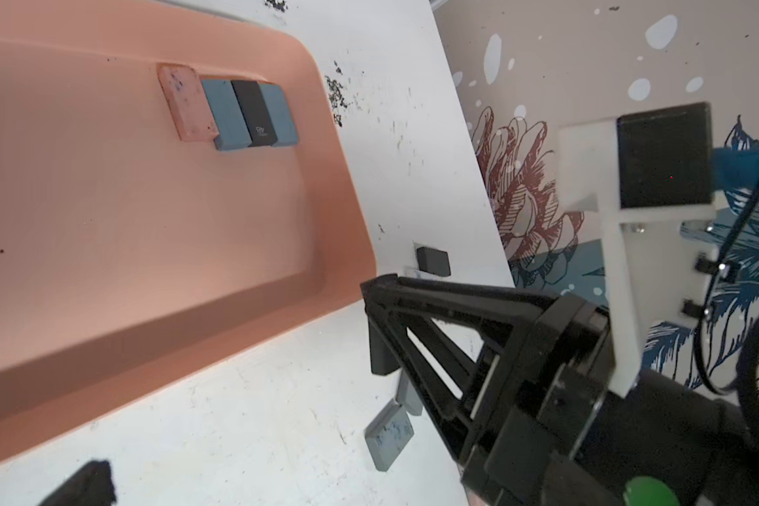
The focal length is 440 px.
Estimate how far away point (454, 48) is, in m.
0.704
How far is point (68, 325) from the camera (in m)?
0.208
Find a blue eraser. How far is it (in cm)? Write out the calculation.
Location: (233, 138)
Opposite edges: (219, 79), (235, 149)
Apparent size = √((235 − 219)² + (149 − 79)²) = 72 px
True size ≈ 4.8 cm
Depth = focal length × true size / apparent size = 440 × 4.8 / 72 = 29.3 cm
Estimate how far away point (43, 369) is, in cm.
19.7
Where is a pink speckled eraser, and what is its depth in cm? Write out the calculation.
Location: (181, 84)
Opposite edges: (174, 65), (201, 140)
Apparent size = √((201 − 174)² + (140 − 65)²) = 80 px
True size ≈ 4.8 cm
Depth = focal length × true size / apparent size = 440 × 4.8 / 80 = 26.4 cm
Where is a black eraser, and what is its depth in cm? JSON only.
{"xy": [434, 261], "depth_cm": 44.9}
